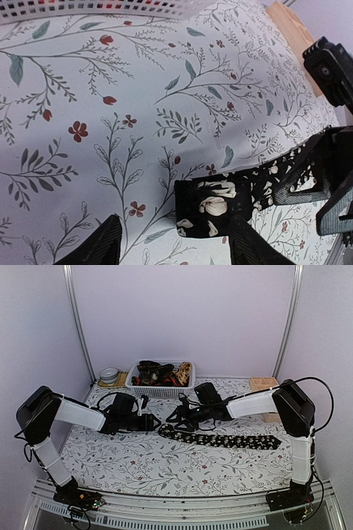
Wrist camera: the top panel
When the small loose roll at <215, 207> and pixel <146, 161> are compared by distance to the camera, the closer is the small loose roll at <215, 207>.
Of the pair pixel <276, 166> and pixel <168, 117>, the one farther out is pixel <276, 166>.
The range from the camera to pixel <69, 109> is 14.2 centimetres.
Pixel <133, 131> sits 16.2 centimetres from the camera.
Weighing pixel <106, 50> against pixel <280, 220> for camera distance, the nearer is pixel <106, 50>.
Going straight from the small loose roll at <215, 207> to pixel <146, 161> covers 6.9 centimetres.
The segment joining pixel <276, 166> and pixel <280, 220> has a length of 7.7 centimetres.
